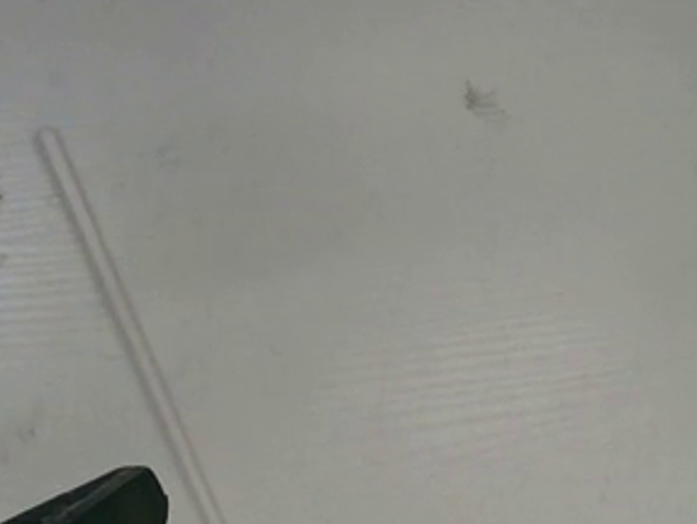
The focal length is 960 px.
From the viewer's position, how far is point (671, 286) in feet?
1.385

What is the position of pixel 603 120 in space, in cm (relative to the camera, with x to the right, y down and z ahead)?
(11.5, -6.4, 42.9)

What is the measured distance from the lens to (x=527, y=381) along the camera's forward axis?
39.2 centimetres

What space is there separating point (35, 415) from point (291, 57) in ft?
0.545

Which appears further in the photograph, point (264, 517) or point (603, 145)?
point (603, 145)

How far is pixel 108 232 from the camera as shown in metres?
0.356

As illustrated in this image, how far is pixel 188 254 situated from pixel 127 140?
4.6 centimetres

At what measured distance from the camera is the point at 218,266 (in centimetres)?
36.5

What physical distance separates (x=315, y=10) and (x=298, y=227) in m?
0.089

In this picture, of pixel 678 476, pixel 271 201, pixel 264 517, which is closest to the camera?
pixel 264 517

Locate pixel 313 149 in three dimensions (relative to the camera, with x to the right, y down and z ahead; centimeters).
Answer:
(-1.3, -4.3, 38.5)

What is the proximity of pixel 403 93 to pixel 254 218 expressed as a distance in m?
0.083

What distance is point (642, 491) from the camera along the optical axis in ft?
1.302

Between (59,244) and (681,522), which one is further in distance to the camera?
(681,522)

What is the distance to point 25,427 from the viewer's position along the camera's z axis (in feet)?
1.096

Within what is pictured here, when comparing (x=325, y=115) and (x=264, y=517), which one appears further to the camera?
(x=325, y=115)

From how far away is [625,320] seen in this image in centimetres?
41.2

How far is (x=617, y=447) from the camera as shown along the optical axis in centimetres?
39.7

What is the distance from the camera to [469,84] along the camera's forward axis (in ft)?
1.351

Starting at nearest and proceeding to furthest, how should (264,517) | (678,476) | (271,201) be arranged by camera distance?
1. (264,517)
2. (271,201)
3. (678,476)

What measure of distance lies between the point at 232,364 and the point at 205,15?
0.436ft

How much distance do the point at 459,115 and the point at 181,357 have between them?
0.502 ft

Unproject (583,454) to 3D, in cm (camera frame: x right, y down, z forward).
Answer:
(10.0, 8.1, 39.2)
